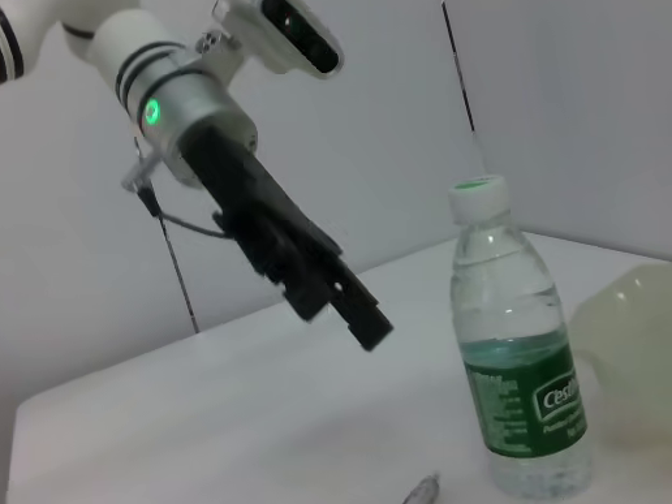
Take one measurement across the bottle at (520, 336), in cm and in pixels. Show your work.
Real span ≈ 5.9 cm
Opposite edges: (460, 350), (565, 327)
Span in the image = √((565 − 460)² + (350 − 327)²) = 107 px
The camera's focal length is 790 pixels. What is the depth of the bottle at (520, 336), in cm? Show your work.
Depth = focal length × real span ÷ span in the image = 790 × 5.9 ÷ 107 = 43.6 cm
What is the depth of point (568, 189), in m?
0.86
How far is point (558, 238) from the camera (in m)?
0.90
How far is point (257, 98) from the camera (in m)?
0.91
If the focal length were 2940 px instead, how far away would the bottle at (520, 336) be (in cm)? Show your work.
Depth = focal length × real span ÷ span in the image = 2940 × 5.9 ÷ 107 = 162.1 cm
